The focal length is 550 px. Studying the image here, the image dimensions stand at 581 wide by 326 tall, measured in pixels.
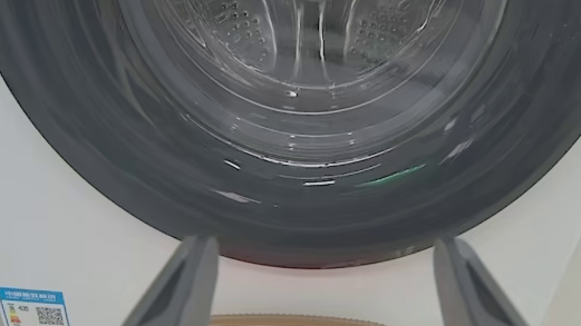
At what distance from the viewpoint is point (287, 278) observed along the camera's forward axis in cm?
55.3

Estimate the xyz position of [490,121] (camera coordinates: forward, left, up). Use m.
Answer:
(0.434, -0.161, 0.032)

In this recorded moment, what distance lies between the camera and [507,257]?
0.53 metres

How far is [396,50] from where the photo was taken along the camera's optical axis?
46.5cm

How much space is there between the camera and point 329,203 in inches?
18.54

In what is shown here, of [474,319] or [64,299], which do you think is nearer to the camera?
[474,319]

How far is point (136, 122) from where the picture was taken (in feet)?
1.50

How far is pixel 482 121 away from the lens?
43.6 centimetres

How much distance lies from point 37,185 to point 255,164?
200 mm

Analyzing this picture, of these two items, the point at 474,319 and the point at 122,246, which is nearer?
the point at 474,319

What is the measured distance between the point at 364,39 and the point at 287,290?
260 millimetres

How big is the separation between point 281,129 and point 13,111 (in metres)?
0.22

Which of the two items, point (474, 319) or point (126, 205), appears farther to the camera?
point (126, 205)

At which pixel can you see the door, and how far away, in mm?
(580, 29), 387 mm

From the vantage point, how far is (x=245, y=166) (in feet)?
1.56

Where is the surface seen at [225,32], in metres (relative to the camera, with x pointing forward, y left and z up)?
(0.472, 0.053, 0.109)

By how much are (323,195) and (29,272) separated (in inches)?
12.18

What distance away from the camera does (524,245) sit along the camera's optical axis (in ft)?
1.73
